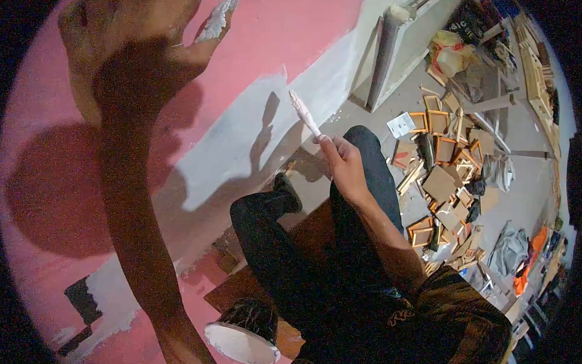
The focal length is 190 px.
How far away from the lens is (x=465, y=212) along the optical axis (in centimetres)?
106.7

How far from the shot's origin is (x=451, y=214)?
1.08 m

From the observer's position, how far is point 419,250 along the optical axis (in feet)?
4.01

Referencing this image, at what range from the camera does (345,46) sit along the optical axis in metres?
0.40

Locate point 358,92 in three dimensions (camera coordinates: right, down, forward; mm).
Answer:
(420, -558, 1049)

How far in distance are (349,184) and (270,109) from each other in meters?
0.25

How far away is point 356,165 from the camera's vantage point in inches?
11.34

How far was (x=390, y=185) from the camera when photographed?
445 millimetres

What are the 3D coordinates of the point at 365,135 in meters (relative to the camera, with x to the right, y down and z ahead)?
(0.194, -0.121, 0.465)

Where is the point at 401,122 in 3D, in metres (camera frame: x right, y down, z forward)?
(0.778, -0.419, 1.133)

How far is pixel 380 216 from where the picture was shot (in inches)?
11.59

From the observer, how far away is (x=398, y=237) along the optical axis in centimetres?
30.1

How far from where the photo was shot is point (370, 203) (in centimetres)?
29.0
